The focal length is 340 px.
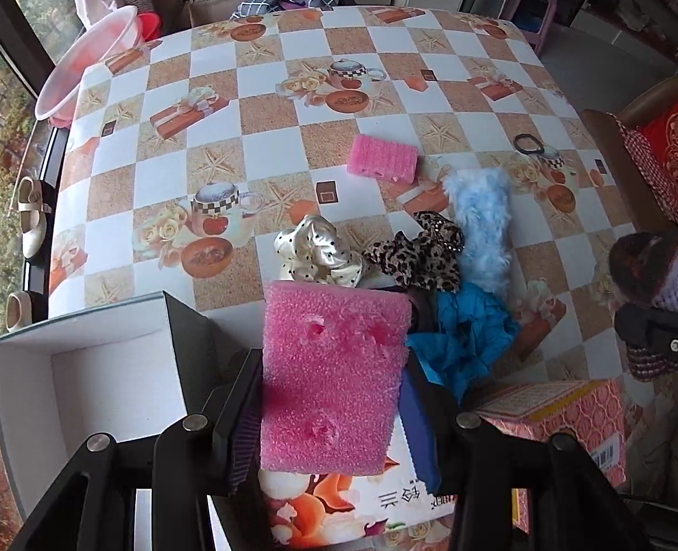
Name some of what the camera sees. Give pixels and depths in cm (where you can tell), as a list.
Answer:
- polka-dot scrunchie [320,250]: 27.8 cm
- floral box [339,502]: 19.4 cm
- black hair tie [530,143]
- leopard scrunchie [421,250]: 26.6 cm
- blue cloth [470,338]: 25.3 cm
- pink foam sponge [333,354]: 10.2 cm

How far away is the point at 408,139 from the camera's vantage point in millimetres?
360

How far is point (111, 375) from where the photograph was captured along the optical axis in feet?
0.857

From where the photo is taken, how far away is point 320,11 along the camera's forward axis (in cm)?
40.8

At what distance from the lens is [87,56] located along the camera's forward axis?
25.65 inches

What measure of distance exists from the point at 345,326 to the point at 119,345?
0.904 feet

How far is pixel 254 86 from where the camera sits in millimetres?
368

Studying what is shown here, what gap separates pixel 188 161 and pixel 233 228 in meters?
0.105

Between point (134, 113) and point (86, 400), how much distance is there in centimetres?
35.4

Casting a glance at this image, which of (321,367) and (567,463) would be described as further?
(321,367)

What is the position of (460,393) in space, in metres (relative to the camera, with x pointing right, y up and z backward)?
(0.083, -0.080, -0.209)

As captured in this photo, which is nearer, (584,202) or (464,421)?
(464,421)

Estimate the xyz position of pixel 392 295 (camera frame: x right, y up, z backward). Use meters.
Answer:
(0.018, -0.007, -0.111)

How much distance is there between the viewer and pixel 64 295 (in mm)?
279

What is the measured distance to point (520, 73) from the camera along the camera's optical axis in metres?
0.425

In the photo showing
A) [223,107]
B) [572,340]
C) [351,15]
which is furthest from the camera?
[351,15]

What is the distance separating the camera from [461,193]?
0.275 meters

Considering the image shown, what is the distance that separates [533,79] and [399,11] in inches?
9.85
